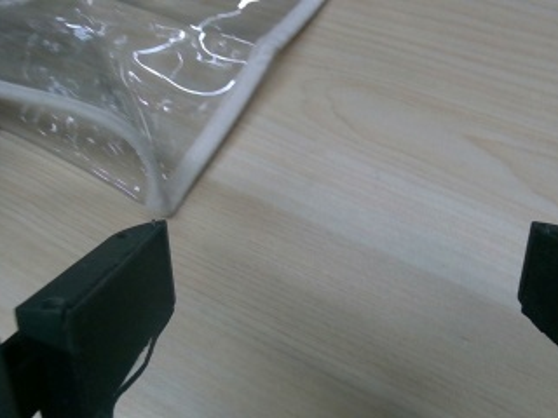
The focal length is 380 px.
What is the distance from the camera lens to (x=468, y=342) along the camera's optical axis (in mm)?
127

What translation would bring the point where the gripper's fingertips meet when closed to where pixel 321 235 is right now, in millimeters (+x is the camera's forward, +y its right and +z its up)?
(40, -1, -4)

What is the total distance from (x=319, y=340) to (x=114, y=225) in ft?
0.32

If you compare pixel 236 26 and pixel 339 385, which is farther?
pixel 236 26

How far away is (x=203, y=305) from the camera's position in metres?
0.14

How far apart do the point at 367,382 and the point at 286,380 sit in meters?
0.03

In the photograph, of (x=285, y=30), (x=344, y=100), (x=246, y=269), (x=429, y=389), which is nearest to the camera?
(x=429, y=389)

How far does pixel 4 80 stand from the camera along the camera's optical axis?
210mm

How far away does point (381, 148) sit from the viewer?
0.17 metres

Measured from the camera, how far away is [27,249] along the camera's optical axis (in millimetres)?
162

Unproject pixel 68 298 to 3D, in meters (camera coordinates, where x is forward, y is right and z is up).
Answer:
(0.060, -0.032, -0.014)

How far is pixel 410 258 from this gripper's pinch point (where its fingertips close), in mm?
48

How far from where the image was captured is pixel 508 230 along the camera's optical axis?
0.14 m

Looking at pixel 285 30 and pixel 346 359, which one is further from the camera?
pixel 285 30

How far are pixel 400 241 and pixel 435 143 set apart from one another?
5.2 cm

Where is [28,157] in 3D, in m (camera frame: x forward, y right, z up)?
(0.184, -0.114, 0.024)

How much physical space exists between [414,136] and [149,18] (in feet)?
0.54

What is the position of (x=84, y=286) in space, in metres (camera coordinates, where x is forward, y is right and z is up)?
(0.063, -0.031, -0.012)

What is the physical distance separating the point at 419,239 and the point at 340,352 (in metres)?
0.05

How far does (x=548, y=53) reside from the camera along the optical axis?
18.6cm

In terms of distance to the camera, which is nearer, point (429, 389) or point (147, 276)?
point (147, 276)

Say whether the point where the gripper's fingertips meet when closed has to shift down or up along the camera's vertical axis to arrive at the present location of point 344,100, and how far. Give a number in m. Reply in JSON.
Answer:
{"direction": "up", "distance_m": 0.060}

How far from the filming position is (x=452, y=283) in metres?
0.14

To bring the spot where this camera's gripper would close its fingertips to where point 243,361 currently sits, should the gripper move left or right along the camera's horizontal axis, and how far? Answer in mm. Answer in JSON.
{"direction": "left", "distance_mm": 31}

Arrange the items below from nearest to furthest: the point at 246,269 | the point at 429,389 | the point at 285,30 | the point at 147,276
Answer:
the point at 147,276, the point at 429,389, the point at 246,269, the point at 285,30

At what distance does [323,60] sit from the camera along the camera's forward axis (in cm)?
19.7

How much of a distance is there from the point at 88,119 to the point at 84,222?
0.06 metres
